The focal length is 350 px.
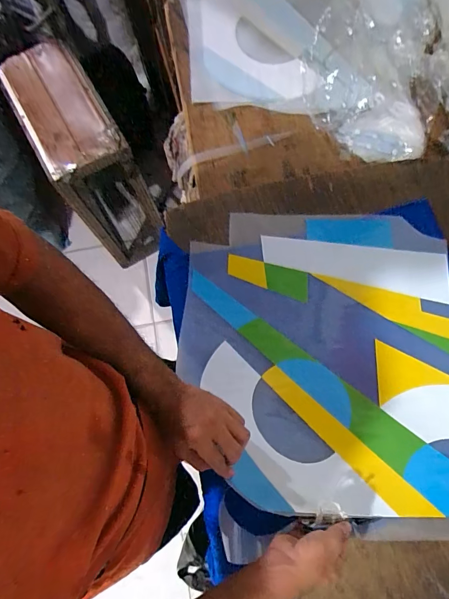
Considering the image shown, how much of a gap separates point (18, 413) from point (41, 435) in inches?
1.21

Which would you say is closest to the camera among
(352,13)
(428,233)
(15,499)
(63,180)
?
(15,499)

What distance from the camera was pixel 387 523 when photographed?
463mm

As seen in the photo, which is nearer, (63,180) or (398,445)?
(398,445)

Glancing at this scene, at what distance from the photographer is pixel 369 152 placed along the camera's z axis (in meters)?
0.752

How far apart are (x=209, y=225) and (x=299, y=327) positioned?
0.838 feet

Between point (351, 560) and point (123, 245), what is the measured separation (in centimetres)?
140.0

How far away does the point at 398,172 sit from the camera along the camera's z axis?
70.3 cm

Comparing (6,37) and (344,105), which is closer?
(344,105)

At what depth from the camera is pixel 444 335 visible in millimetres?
580

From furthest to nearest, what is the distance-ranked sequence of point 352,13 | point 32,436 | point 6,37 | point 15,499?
1. point 6,37
2. point 352,13
3. point 32,436
4. point 15,499

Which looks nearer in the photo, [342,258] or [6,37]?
[342,258]

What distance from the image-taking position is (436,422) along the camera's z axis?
1.733 ft

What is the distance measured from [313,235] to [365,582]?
569mm

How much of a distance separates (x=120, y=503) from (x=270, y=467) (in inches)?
8.79

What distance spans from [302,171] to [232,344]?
0.383 meters

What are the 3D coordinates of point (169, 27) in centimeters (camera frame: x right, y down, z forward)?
(-11.5, -59.4, 87.5)

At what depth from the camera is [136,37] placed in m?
1.662

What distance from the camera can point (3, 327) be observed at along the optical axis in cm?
27.9

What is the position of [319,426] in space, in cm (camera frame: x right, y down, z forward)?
(15.3, 20.6, 53.3)

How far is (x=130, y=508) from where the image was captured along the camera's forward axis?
345 mm

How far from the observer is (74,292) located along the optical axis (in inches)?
15.99

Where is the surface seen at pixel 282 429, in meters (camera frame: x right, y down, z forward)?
(0.093, 0.206, 0.523)
